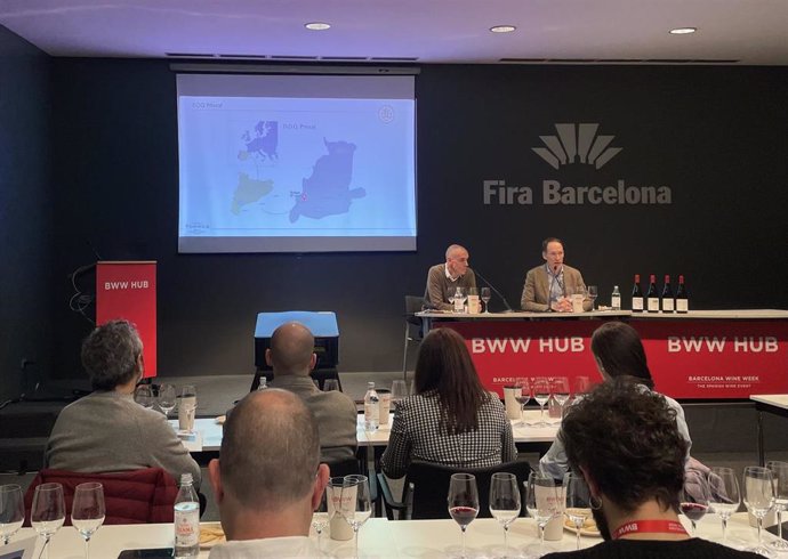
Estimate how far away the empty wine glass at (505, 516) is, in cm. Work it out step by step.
Opposite edges: (504, 472), (504, 557)
Physical size: about 22.3 cm
Size in the image = 557 - 472 = 85 px
Focal length: about 740 px
Distance = focal length * physical size / size in the image = 740 * 22.3 / 85 = 194.1 cm
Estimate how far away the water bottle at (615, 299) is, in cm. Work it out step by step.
Opposite edges: (616, 284), (615, 310)
Physical size: about 21.0 cm
Size in the image = sqrt((616 - 615)^2 + (310 - 284)^2) = 26 px
Distance = focal length * physical size / size in the image = 740 * 21.0 / 26 = 597.7 cm
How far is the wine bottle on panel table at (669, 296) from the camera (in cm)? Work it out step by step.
Opposite edges: (666, 274), (668, 312)
Physical size: about 31.4 cm
Size in the image = sqrt((668 - 666)^2 + (312 - 274)^2) = 38 px
Distance = focal length * physical size / size in the image = 740 * 31.4 / 38 = 611.5 cm
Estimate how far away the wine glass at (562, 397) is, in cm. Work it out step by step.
Opposite edges: (559, 376), (561, 417)
Physical size: about 19.9 cm
Size in the image = sqrt((561 - 559)^2 + (417 - 376)^2) = 41 px
Distance = focal length * physical size / size in the image = 740 * 19.9 / 41 = 359.2 cm
